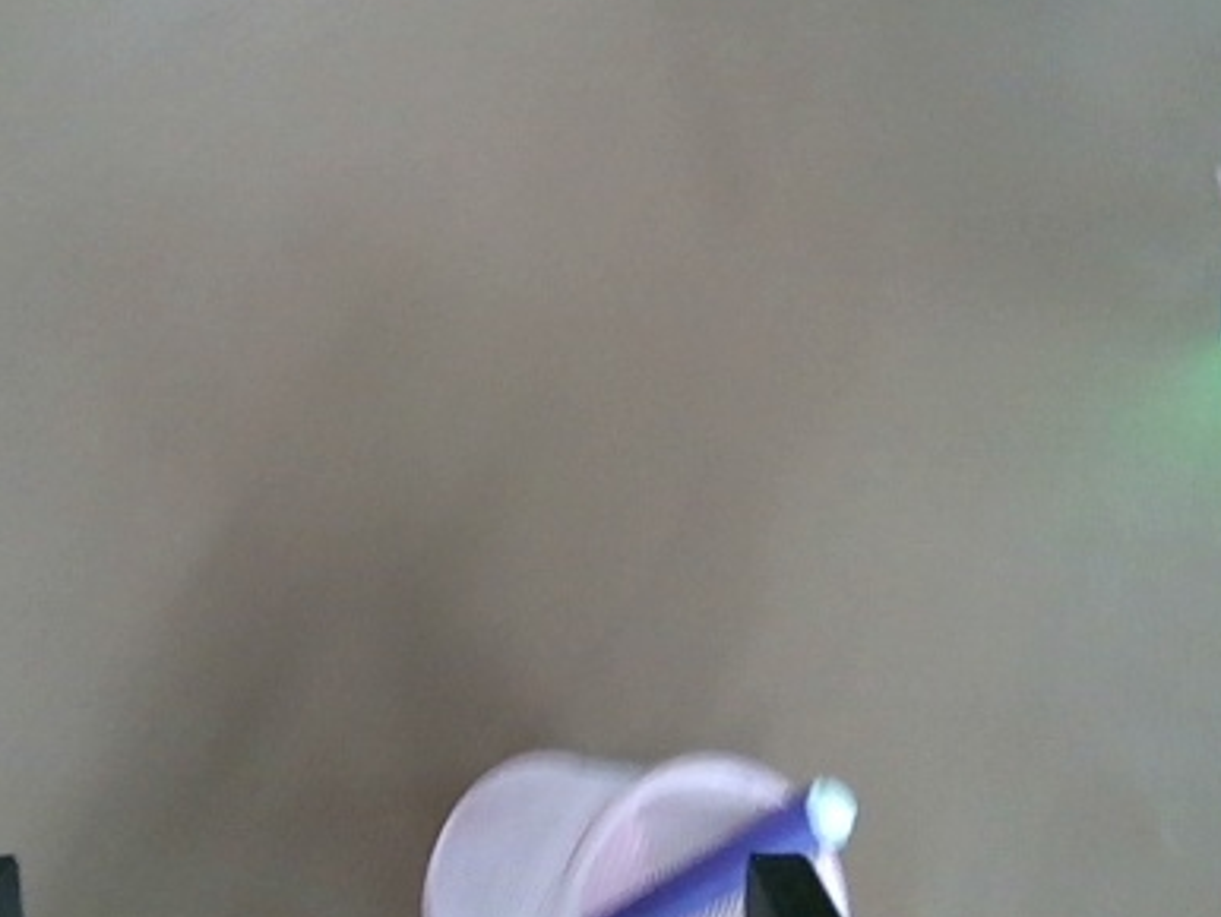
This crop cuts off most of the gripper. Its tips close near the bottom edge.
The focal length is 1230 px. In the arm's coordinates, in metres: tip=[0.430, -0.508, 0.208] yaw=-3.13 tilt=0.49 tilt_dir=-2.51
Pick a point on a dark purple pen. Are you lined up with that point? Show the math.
Dark purple pen: at (697, 880)
Spot straight below the gripper: (143, 767)
Error right in the picture ≈ 0.102 m
Error up in the picture ≈ -0.020 m
Picture right, in the arm's axes = (cos(yaw), sin(yaw)) = (cos(-3.13), sin(-3.13)) = (-1.000, -0.012)
Picture up, in the arm's axes = (-sin(yaw), cos(yaw)) = (0.012, -1.000)
Move = error right × picture right + error up × picture up = 0.102 × (-1.000, -0.012) + (-0.020) × (0.012, -1.000) = (-0.102, 0.019) m
Target = tip + move = (0.430, -0.508) + (-0.102, 0.019) = (0.328, -0.489) m
Length of the move = √((-0.102)² + 0.019²) = 0.104 m
Lined up (within 0.02 m)? 0.104 ≥ 0.02, so no
